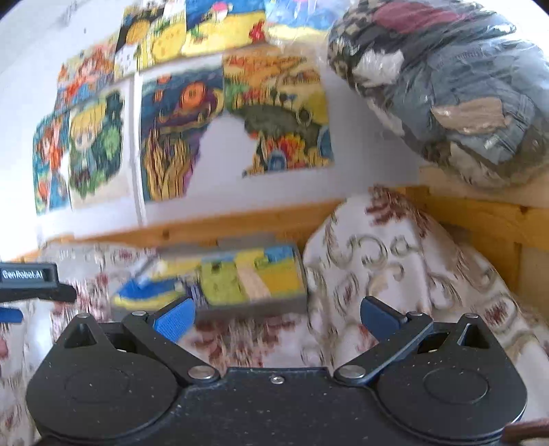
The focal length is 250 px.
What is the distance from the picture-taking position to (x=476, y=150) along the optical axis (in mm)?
273

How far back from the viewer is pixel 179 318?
106mm

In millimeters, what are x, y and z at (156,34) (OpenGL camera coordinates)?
(-377, 628, -542)

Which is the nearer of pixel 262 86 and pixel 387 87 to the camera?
pixel 387 87

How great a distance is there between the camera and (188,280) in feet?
1.637

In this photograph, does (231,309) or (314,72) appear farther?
(314,72)

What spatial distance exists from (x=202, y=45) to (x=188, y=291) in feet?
2.178

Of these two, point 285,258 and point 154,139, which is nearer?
point 285,258

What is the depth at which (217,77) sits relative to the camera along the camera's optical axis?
0.593 meters

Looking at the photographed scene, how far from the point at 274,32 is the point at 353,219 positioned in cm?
54.8

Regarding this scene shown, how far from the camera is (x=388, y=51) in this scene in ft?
1.021

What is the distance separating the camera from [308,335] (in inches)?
12.83

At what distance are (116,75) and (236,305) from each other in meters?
0.777

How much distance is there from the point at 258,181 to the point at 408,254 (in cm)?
44.2

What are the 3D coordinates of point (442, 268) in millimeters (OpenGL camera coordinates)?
(233, -45, -305)

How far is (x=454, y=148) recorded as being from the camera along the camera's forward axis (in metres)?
0.316

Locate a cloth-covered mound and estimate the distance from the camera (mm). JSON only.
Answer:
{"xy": [395, 268], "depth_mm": 310}

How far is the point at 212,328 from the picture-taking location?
37.1 centimetres
